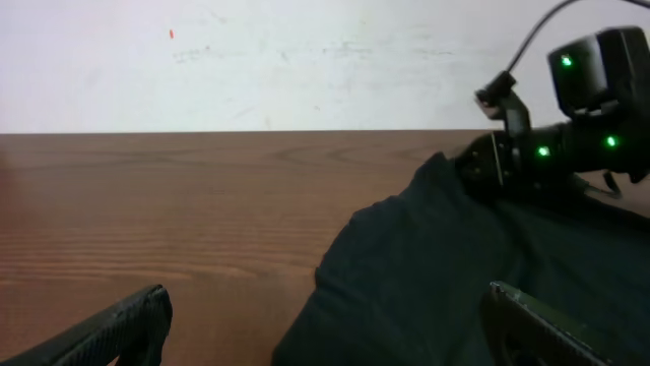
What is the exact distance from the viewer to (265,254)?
0.340 m

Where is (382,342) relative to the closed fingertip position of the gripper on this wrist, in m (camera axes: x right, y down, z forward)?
(0.044, 0.091, 0.163)

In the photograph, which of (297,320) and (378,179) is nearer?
(297,320)

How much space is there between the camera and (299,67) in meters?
0.539

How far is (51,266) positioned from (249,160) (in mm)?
268

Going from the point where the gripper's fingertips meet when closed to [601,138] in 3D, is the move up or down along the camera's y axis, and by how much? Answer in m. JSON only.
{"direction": "up", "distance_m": 0.074}

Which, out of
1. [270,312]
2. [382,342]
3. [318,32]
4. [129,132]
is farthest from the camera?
[129,132]

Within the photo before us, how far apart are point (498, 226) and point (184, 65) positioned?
1.683 feet

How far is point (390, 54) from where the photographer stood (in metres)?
0.537

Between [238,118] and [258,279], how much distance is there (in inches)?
13.72

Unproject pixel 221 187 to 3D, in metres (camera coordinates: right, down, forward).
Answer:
(-0.143, 0.005, 0.445)

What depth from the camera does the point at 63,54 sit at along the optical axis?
0.511 m

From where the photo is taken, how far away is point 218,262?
32.9 centimetres

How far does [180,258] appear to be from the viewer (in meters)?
0.332

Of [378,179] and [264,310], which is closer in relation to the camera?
[264,310]

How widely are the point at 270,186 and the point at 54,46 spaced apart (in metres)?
0.412

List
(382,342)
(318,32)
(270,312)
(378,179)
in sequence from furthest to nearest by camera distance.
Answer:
(318,32) > (378,179) > (270,312) > (382,342)

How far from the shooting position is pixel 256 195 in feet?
1.409

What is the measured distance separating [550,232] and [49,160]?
2.310 ft

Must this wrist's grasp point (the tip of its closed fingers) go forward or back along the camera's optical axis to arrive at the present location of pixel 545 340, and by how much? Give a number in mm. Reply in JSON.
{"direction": "back", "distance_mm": 26}

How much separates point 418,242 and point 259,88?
366 millimetres

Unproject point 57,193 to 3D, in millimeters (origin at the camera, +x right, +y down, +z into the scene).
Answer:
(-355, 13, 429)

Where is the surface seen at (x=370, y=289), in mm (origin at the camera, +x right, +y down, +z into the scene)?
(39, 97, 304)

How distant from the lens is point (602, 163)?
30.4 cm

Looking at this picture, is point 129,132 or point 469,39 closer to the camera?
point 469,39

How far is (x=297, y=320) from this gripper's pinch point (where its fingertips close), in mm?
198

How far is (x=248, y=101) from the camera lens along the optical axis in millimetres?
564
